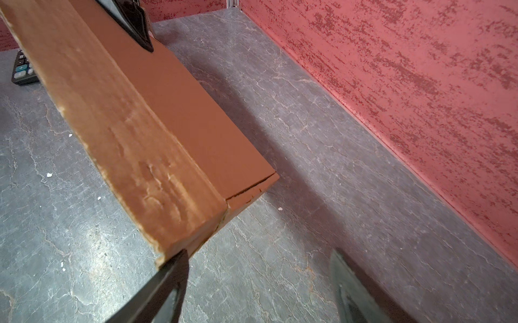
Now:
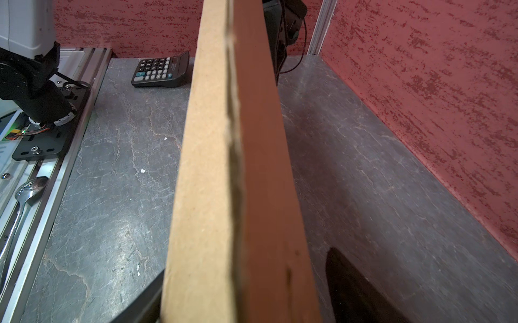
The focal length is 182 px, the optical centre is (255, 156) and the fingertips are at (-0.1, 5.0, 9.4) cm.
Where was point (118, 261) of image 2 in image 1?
[39, 265]
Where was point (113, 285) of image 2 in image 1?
[39, 287]
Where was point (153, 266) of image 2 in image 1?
[78, 259]
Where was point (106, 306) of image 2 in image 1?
[34, 306]
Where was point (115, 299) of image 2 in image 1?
[43, 298]
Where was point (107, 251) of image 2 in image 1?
[25, 261]
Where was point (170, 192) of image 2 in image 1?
[85, 187]
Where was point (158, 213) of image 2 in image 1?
[75, 210]
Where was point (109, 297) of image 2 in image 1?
[37, 298]
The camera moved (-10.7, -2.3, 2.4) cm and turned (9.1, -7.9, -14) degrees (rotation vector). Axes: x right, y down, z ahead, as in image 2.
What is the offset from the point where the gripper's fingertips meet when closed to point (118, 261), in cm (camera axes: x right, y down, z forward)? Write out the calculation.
In image 1: (39, 265)
Lens distortion: small
Without the rotation = (39, 265) rotated by (-9.1, 7.9, 14) degrees = (57, 236)
Disparity in x = 57 - 118 = -61 px
Pixels from centre = 57 - 255 = -198 px
Depth = (focal length * move right - pixels from centre * move ahead) / disparity = (182 * (-10.7) - (-198) * 2.4) / (-61) = (-1947.4 - (-475.2)) / (-61) = -1472.2 / (-61) = 24.1 cm
Right of the camera ~ -18.2 cm
Down from the camera ~ 13.0 cm
From the fingertips = (right, down, depth) - fingertips = (-18.2, 13.0, 24.1) - (-0.1, 5.0, 9.4) = (-18.1, 8.0, 14.7) cm
Is that point where the fingertips would close? no
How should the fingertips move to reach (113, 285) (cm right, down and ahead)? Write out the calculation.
In image 1: (39, 287)
Lens distortion: small
Without the rotation = (39, 287) rotated by (-9.1, 7.9, 14) degrees = (48, 257)
Disparity in x = 48 - 113 = -65 px
Pixels from centre = 48 - 255 = -207 px
Depth = (focal length * move right - pixels from centre * move ahead) / disparity = (182 * (-10.7) - (-207) * 2.4) / (-65) = (-1947.4 - (-496.8)) / (-65) = -1450.6 / (-65) = 22.3 cm
Right of the camera ~ -17.4 cm
Down from the camera ~ 14.9 cm
From the fingertips = (right, down, depth) - fingertips = (-17.4, 14.9, 22.3) - (-0.1, 5.0, 9.4) = (-17.3, 9.9, 12.9) cm
Is that point where the fingertips would close? no
